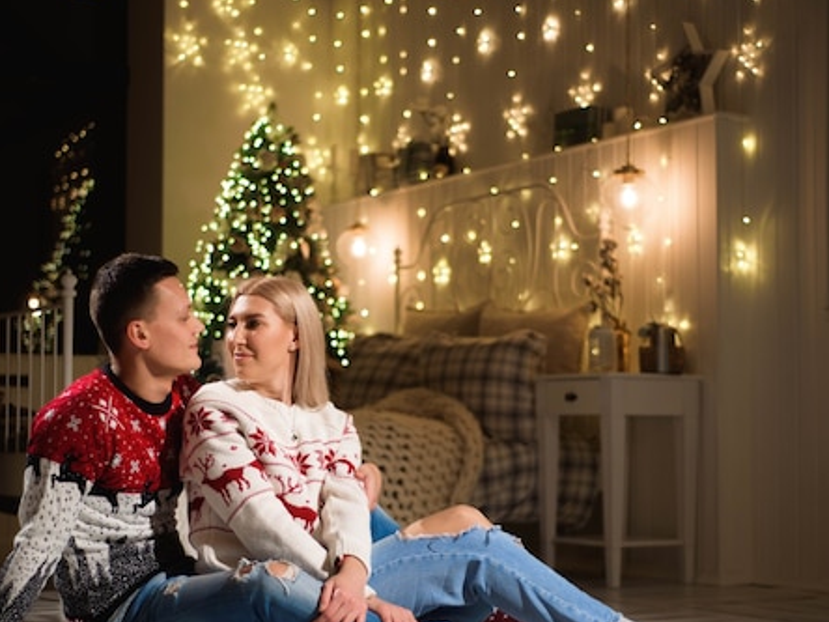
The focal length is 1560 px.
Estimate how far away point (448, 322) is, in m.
6.516
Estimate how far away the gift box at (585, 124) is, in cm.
606.6
